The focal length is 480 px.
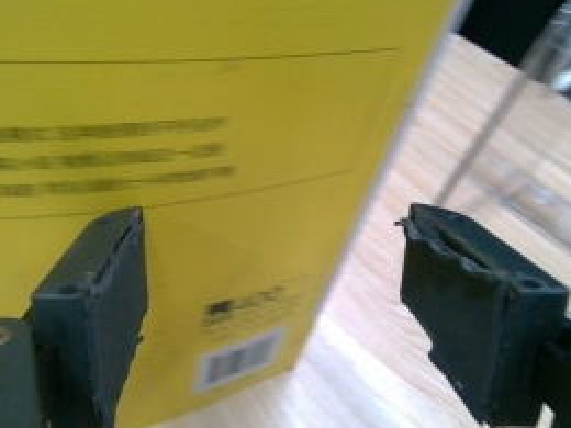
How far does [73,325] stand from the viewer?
0.209 ft

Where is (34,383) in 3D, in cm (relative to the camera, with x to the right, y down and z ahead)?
(-3.1, 2.1, 5.5)

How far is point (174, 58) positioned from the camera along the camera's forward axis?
8.9 cm

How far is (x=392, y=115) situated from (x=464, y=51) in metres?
0.419

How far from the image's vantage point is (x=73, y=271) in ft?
0.226

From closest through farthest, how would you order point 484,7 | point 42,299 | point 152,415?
point 42,299
point 152,415
point 484,7

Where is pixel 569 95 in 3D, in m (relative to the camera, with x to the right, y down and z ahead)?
(0.144, -0.061, 0.258)

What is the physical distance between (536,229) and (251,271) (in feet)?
0.772

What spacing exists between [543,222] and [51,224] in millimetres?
307

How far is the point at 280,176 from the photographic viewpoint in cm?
12.6

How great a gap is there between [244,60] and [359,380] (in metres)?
0.161

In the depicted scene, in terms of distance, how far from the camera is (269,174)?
0.124m

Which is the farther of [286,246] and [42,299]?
[286,246]

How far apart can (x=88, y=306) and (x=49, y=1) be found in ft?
0.162

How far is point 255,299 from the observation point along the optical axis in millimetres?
160

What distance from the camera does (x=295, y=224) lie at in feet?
0.470

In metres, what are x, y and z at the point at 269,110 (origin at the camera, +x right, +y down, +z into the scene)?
(-0.004, -0.024, 0.109)

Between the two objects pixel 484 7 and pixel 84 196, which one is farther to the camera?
pixel 484 7

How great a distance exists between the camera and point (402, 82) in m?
0.126

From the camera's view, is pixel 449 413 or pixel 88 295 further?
pixel 449 413

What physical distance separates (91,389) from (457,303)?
0.199ft

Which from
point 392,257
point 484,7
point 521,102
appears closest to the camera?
point 521,102

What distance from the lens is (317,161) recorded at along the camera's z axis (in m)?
0.130
